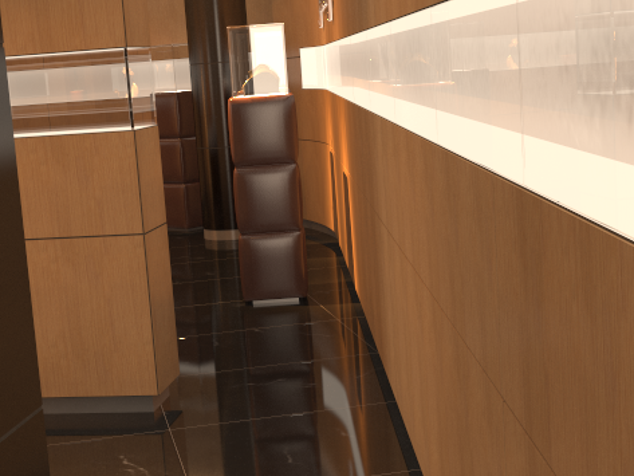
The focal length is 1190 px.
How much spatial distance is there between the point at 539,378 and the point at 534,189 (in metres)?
0.36

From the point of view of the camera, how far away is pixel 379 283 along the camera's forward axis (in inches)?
241

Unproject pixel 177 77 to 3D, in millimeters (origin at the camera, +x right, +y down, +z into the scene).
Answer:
(-1477, -1701, 12558)

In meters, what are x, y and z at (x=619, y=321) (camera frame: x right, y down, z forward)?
(0.43, 0.12, 1.70)

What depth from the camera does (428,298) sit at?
4.03 meters

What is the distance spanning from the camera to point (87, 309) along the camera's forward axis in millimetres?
5990

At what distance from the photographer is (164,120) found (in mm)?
12685

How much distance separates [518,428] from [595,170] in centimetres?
91

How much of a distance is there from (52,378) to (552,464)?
4.27m

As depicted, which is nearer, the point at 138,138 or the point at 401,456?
the point at 401,456

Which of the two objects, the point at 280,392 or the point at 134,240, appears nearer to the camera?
the point at 134,240

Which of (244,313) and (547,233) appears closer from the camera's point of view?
(547,233)

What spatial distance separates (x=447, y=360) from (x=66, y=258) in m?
2.86

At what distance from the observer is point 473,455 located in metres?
3.23

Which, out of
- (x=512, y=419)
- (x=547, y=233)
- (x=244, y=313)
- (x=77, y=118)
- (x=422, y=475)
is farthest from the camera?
(x=244, y=313)

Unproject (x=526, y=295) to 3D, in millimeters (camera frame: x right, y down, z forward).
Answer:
(412, 114, 2362)

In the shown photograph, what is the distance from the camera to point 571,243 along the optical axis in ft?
6.42

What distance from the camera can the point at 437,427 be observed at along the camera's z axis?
13.2 ft

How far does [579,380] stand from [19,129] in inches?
175

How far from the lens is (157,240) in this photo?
20.0ft

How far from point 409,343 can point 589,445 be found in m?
2.87

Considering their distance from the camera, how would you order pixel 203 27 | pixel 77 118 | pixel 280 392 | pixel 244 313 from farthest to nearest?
pixel 203 27, pixel 244 313, pixel 280 392, pixel 77 118

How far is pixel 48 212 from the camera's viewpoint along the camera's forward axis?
19.5 ft
